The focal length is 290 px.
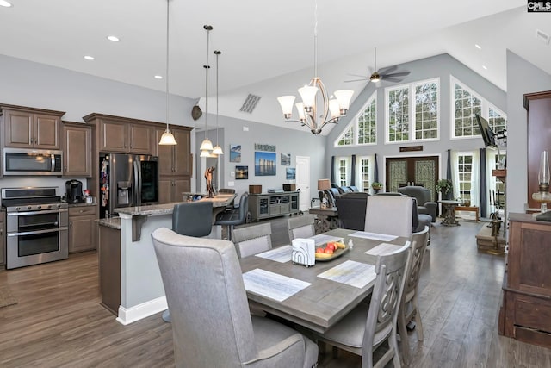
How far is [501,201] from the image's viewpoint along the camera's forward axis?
7.23 meters

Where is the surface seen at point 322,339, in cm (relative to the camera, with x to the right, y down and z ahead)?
(27, 90, 171)

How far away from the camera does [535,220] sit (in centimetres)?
237

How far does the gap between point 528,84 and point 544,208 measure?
7.97 ft

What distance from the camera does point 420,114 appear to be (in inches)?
388

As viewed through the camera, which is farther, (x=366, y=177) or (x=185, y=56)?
(x=366, y=177)

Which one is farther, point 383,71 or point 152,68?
point 383,71

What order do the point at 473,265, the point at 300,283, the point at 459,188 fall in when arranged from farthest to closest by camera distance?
the point at 459,188 → the point at 473,265 → the point at 300,283

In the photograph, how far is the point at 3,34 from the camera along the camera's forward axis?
3779mm

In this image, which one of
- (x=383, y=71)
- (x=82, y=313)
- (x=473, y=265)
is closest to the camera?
(x=82, y=313)

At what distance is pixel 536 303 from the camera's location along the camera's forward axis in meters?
2.33

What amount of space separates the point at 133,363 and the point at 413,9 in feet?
13.7

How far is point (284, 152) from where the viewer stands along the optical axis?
9852mm

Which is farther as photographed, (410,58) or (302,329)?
(410,58)

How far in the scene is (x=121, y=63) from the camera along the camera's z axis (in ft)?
15.4

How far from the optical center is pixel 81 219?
480cm

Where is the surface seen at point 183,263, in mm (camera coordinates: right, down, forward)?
(-375, 324, 1199)

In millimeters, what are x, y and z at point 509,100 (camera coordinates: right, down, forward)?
(3379, -1207, 4234)

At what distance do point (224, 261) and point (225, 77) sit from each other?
16.4 feet

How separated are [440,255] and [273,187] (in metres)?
5.44

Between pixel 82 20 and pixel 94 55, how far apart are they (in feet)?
3.71

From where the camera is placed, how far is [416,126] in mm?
9938

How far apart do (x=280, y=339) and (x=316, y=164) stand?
33.4 feet
